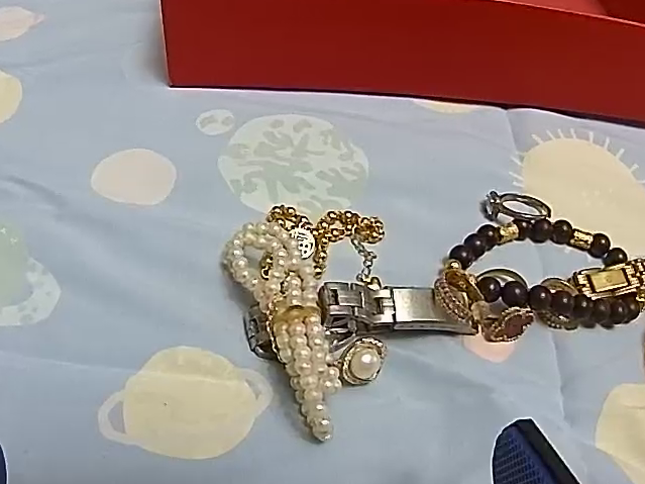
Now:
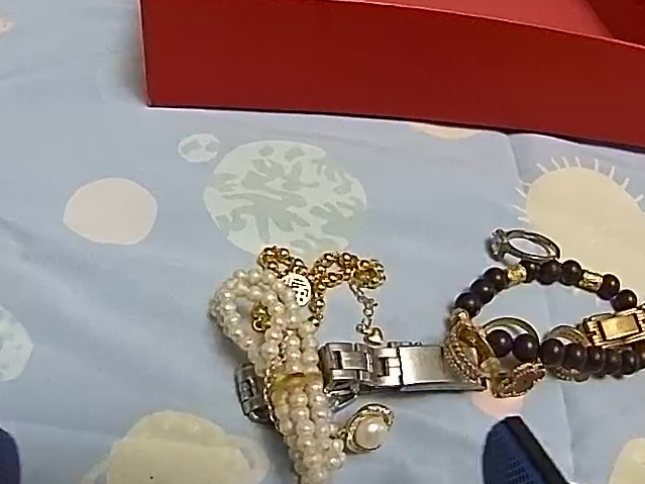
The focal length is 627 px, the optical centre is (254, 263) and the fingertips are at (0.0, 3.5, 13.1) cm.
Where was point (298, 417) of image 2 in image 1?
[296, 344]
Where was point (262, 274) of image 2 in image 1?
[269, 227]
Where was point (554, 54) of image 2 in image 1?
[552, 33]
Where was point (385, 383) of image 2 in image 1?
[379, 320]
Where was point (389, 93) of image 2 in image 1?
[393, 72]
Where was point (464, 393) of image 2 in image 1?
[456, 335]
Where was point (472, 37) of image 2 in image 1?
[474, 20]
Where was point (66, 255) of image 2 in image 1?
[93, 215]
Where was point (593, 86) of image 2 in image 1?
[589, 63]
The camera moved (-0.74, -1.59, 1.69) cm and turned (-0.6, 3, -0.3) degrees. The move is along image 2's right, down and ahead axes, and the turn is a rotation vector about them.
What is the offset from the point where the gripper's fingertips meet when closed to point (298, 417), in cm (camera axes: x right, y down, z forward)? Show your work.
Match in image 1: (296, 344)
Lens distortion: small
Without the rotation = (296, 344) rotated by (0.6, -3, 0.3) degrees = (263, 337)
Parallax in y = 337 - 417 = -80 px
Pixels from centre = 337 - 263 = 74 px
Depth = (focal length * move down - pixels from centre * move ahead) / parallax = (627 * (-1.59) - 74 * 1.69) / (-80) = (-996.93 - 125.06) / (-80) = -1121.99 / (-80) = 14.0 cm
Right of the camera = (x - centre x) * depth / focal length = (298 - 254) * 14.0 / 627 = 1.0 cm
Down from the camera = (y - centre y) * depth / focal length = (417 - 263) * 14.0 / 627 = 3.4 cm
Offset = (right, down, depth) - fingertips = (1.0, 3.4, 14.0) - (0.0, 3.5, 13.1) = (1.0, -0.1, 0.9) cm
If I closed now, would that point be between the fingertips? maybe
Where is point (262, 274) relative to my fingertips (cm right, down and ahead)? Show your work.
Match in image 1: (269, 227)
Lens distortion: small
Without the rotation = (269, 227) rotated by (0.6, -3, 0.3) degrees = (236, 220)
Parallax in y = 220 - 274 = -54 px
Pixels from centre = 220 - 263 = -43 px
Depth = (focal length * move down - pixels from centre * move ahead) / parallax = (627 * (-1.59) - (-43) * 1.69) / (-54) = (-996.93 - (-72.67)) / (-54) = -924.26 / (-54) = 17.1 cm
Right of the camera = (x - centre x) * depth / focal length = (262 - 254) * 17.1 / 627 = 0.2 cm
Down from the camera = (y - centre y) * depth / focal length = (274 - 263) * 17.1 / 627 = 0.3 cm
Offset = (right, down, depth) - fingertips = (0.2, 0.3, 17.1) - (0.0, 3.5, 13.1) = (0.2, -3.2, 4.0) cm
If I closed now, would that point be between the fingertips? no
